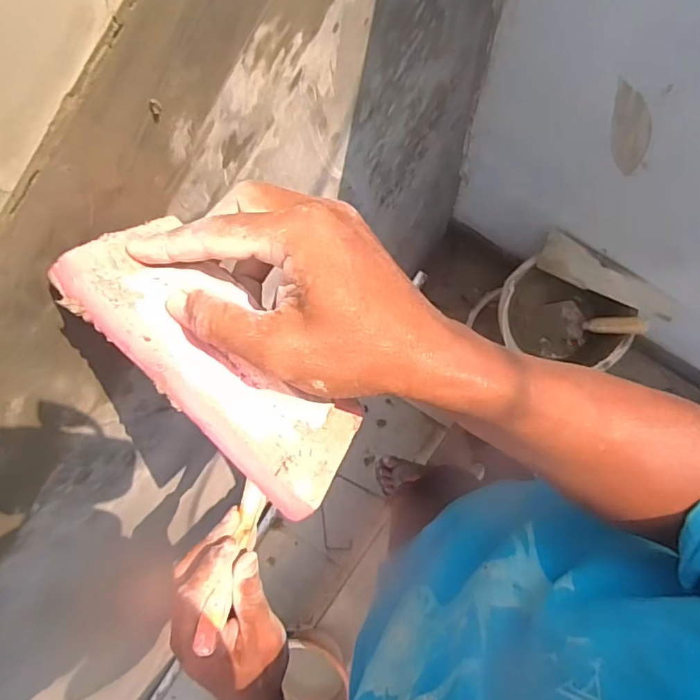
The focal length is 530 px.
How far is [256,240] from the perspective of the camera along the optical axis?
222 mm

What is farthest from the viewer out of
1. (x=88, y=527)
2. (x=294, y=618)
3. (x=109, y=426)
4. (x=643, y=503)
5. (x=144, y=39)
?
(x=294, y=618)

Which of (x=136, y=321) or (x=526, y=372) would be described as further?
(x=526, y=372)

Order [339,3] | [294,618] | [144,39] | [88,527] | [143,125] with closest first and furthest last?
1. [144,39]
2. [143,125]
3. [339,3]
4. [88,527]
5. [294,618]

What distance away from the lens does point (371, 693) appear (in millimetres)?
309

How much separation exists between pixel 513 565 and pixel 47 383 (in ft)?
0.979

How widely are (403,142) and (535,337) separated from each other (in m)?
0.795

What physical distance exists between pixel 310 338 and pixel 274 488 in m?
0.068

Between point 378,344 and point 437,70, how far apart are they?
0.490 metres

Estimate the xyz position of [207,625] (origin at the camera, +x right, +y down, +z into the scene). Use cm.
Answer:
(-8.9, 17.1, 33.1)

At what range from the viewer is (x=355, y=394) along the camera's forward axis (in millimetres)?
231

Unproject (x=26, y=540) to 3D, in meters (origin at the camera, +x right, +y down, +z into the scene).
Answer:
(-0.220, 0.129, 0.361)

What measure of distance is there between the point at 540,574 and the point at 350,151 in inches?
15.01

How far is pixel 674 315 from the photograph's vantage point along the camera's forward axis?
1.081 m

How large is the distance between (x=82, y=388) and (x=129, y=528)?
0.945 ft

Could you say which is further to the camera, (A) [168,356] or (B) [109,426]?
(B) [109,426]

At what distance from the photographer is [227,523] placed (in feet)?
1.237

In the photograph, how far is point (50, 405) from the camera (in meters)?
0.299

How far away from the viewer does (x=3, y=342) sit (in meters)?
0.233

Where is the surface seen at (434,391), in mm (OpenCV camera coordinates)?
(38, 19, 235)

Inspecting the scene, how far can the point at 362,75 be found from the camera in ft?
1.364

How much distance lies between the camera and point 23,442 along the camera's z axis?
0.962ft

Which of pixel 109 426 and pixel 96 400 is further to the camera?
pixel 109 426
